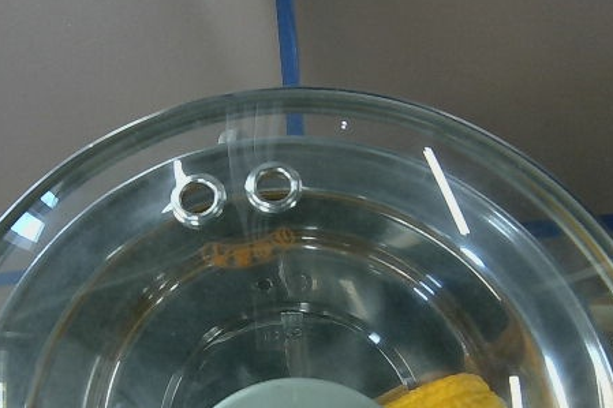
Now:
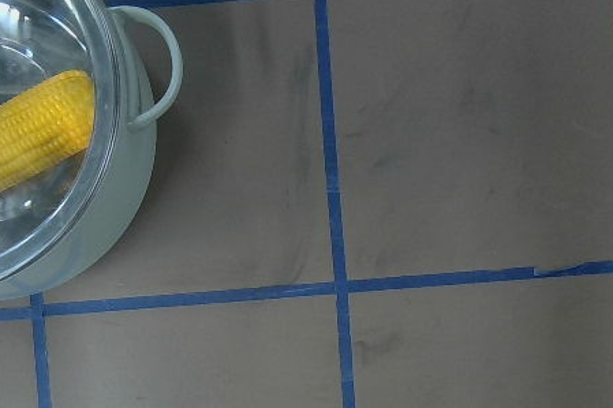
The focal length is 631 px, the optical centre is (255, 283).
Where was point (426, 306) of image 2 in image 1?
out of view
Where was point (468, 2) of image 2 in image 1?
out of view
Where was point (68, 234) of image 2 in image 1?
out of view
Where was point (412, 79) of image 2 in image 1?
out of view
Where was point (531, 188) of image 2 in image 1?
out of view
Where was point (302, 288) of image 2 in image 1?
out of view
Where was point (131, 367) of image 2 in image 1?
out of view
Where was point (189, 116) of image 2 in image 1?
hidden
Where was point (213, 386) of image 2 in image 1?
out of view
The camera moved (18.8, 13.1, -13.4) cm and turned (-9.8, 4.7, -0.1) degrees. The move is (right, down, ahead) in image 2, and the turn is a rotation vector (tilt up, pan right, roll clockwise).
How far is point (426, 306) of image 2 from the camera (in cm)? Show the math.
Same point in image 1: out of view, so can't triangulate
Depth ≈ 50.0 cm
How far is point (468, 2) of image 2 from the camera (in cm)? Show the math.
Same point in image 1: out of view, so can't triangulate
Depth ≈ 49.2 cm
